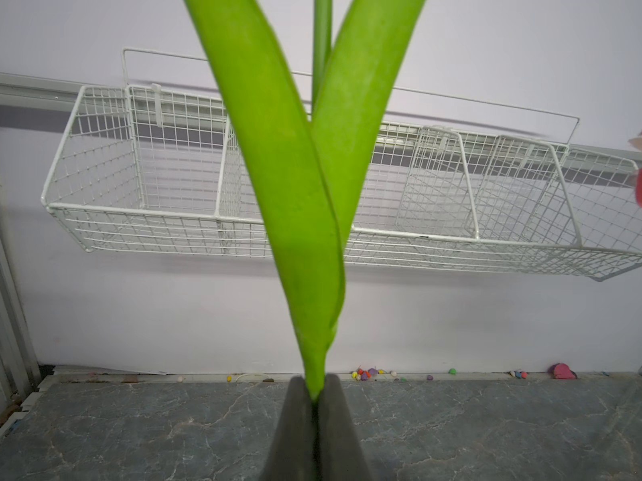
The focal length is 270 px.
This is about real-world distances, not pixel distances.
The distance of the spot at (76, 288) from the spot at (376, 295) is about 0.47 m.
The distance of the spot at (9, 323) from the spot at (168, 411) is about 0.26 m.
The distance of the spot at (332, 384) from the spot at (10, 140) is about 0.48 m.
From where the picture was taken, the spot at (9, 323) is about 0.36 m away.
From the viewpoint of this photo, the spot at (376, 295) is 0.47 m away.
